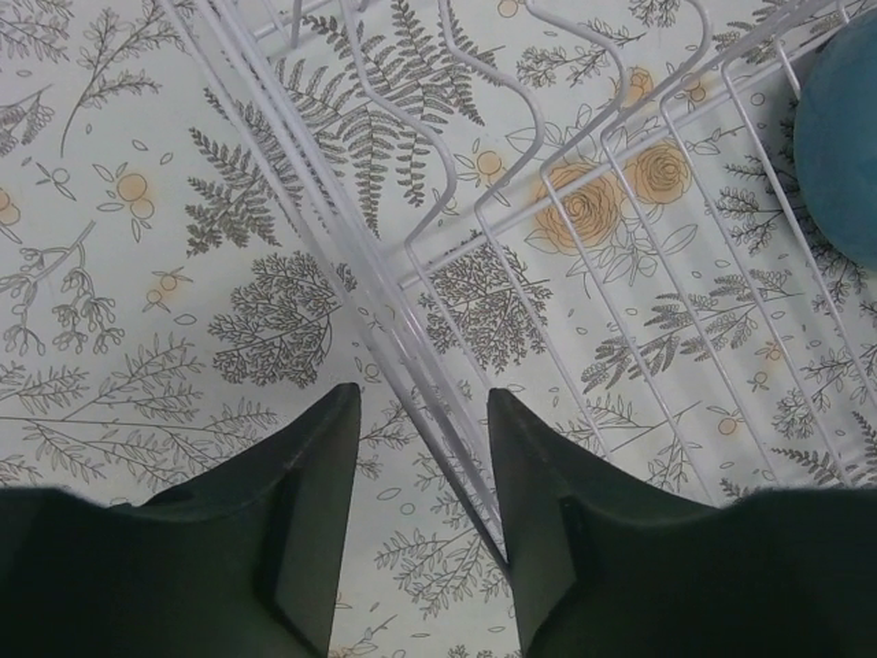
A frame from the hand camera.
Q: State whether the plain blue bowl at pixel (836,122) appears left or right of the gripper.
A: Right.
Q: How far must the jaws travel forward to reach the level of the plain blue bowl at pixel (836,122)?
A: 0.114 meters.
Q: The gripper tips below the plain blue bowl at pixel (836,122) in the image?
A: Yes.
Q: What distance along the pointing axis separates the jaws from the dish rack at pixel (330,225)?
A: 0.106 meters.
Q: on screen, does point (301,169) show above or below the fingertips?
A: Above.
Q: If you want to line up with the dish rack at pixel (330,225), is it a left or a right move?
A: Left.
